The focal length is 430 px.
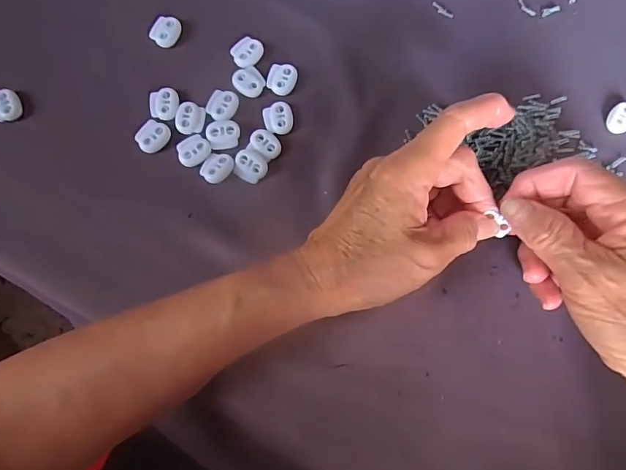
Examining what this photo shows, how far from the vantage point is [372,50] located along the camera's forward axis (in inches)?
11.82

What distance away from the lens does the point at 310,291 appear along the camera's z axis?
0.713ft

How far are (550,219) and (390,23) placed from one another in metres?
0.179

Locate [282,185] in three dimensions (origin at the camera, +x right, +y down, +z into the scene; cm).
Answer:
(-2.0, -3.3, 28.0)

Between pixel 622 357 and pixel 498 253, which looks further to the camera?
pixel 498 253

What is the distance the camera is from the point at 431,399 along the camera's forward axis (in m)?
0.261

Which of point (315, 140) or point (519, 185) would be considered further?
point (315, 140)

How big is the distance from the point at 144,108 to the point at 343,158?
139mm

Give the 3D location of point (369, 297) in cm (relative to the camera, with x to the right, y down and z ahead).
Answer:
(2.9, 3.2, 22.1)

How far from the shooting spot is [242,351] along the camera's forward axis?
22.3cm

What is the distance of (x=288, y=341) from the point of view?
0.259m

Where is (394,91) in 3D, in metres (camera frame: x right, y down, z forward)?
(0.056, -0.099, 0.294)

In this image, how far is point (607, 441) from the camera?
9.82 inches

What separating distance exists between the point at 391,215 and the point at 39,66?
0.839 ft

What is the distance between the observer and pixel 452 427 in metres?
0.259

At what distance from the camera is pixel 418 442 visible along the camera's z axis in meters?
0.259

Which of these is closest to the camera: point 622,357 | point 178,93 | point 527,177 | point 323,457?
point 622,357

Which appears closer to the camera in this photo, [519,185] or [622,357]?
[622,357]

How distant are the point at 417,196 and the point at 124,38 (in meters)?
0.232

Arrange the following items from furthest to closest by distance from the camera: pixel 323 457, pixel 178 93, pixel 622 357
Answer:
pixel 178 93
pixel 323 457
pixel 622 357

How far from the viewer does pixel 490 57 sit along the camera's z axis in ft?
0.991

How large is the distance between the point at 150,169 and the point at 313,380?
0.170 m

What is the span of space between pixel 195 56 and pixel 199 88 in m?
0.026
